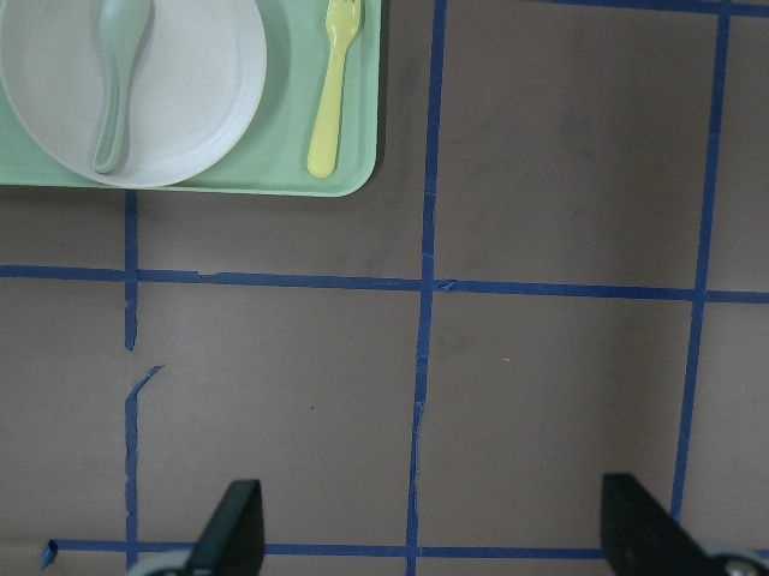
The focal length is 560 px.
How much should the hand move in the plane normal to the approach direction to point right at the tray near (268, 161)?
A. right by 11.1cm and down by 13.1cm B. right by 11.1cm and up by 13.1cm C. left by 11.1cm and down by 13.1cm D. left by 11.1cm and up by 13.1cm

D

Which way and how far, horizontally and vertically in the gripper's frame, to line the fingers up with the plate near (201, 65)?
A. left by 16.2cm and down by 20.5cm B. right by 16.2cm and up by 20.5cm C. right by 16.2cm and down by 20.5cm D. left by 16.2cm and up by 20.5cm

D

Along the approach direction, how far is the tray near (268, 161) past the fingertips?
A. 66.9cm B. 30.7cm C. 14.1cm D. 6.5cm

B

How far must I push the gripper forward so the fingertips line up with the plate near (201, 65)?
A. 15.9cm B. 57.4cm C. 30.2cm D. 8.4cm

C

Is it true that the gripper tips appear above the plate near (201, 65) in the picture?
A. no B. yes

A

